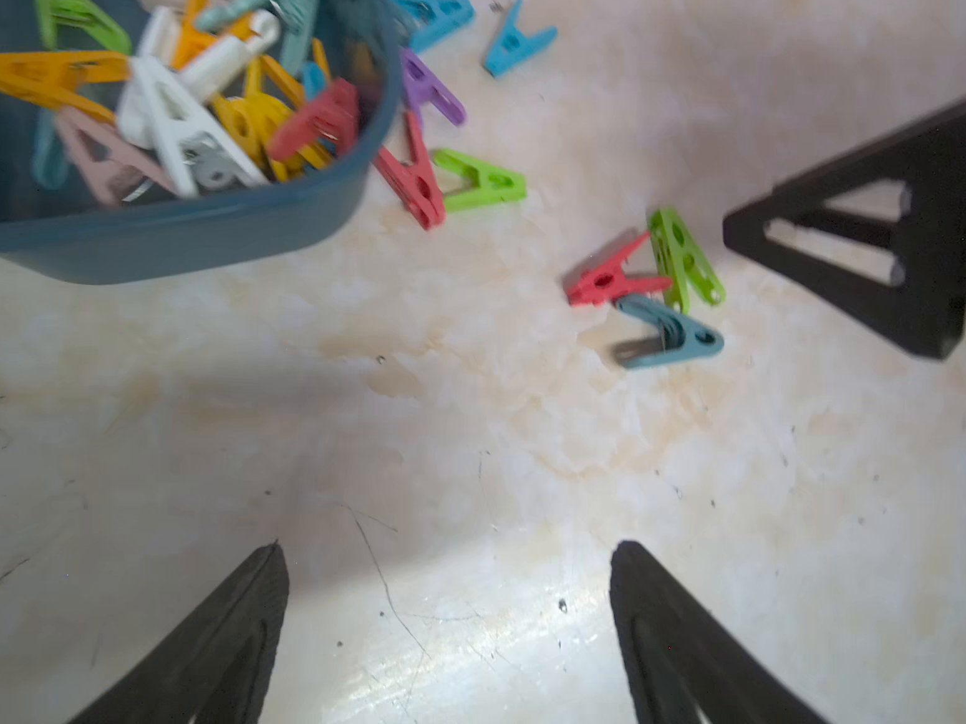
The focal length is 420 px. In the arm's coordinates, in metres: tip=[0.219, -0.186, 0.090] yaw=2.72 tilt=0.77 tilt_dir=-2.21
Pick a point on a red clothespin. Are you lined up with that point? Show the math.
Red clothespin: at (410, 179)
Going straight down, the gripper lands at: (400, 526)
Offset right in the image ≈ 0.000 m
Offset up in the image ≈ 0.142 m
Image right, in the arm's axes = (cos(yaw), sin(yaw)) = (cos(2.72), sin(2.72)) = (-0.912, 0.409)
Image up, in the arm's axes = (-sin(yaw), cos(yaw)) = (-0.409, -0.912)
Move = offset right * image right + offset up * image up = 0.000 * (-0.912, 0.409) + 0.142 * (-0.409, -0.912) = (-0.058, -0.130) m
Goal = tip + move = (0.219, -0.186) + (-0.058, -0.130) = (0.161, -0.316) m
Distance to move = sqrt((-0.058)^2 + (-0.130)^2) = 0.142 m
Lined up (within 0.02 m)? 0.142 >= 0.02, so no
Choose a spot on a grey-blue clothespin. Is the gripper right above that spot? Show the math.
Grey-blue clothespin: at (693, 340)
Going straight down, the gripper lands at: (400, 526)
Offset right in the image ≈ 0.142 m
Offset up in the image ≈ 0.078 m
Image right, in the arm's axes = (cos(yaw), sin(yaw)) = (cos(2.72), sin(2.72)) = (-0.912, 0.409)
Image up, in the arm's axes = (-sin(yaw), cos(yaw)) = (-0.409, -0.912)
Move = offset right * image right + offset up * image up = 0.142 * (-0.912, 0.409) + 0.078 * (-0.409, -0.912) = (-0.161, -0.013) m
Goal = tip + move = (0.219, -0.186) + (-0.161, -0.013) = (0.058, -0.199) m
Distance to move = sqrt((-0.161)^2 + (-0.013)^2) = 0.162 m
Lined up (within 0.02 m)? 0.162 >= 0.02, so no
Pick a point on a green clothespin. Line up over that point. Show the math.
Green clothespin: at (681, 260)
Going straight down, the gripper lands at: (400, 526)
Offset right in the image ≈ 0.146 m
Offset up in the image ≈ 0.120 m
Image right, in the arm's axes = (cos(yaw), sin(yaw)) = (cos(2.72), sin(2.72)) = (-0.912, 0.409)
Image up, in the arm's axes = (-sin(yaw), cos(yaw)) = (-0.409, -0.912)
Move = offset right * image right + offset up * image up = 0.146 * (-0.912, 0.409) + 0.120 * (-0.409, -0.912) = (-0.182, -0.050) m
Goal = tip + move = (0.219, -0.186) + (-0.182, -0.050) = (0.037, -0.236) m
Distance to move = sqrt((-0.182)^2 + (-0.050)^2) = 0.189 m
Lined up before the move (within 0.02 m)? 0.189 >= 0.02, so no
